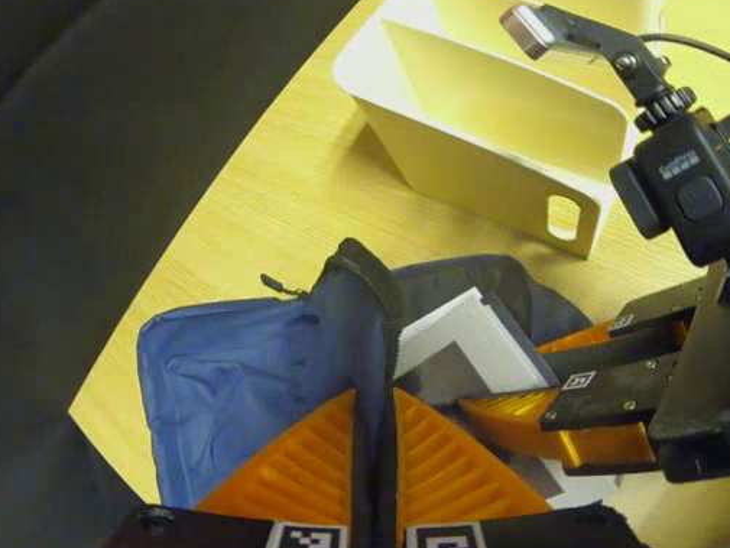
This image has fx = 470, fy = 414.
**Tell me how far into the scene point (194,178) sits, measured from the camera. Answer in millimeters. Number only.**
561

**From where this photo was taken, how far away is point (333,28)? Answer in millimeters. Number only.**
609

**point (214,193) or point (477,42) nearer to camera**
point (477,42)

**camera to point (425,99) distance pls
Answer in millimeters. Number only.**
454

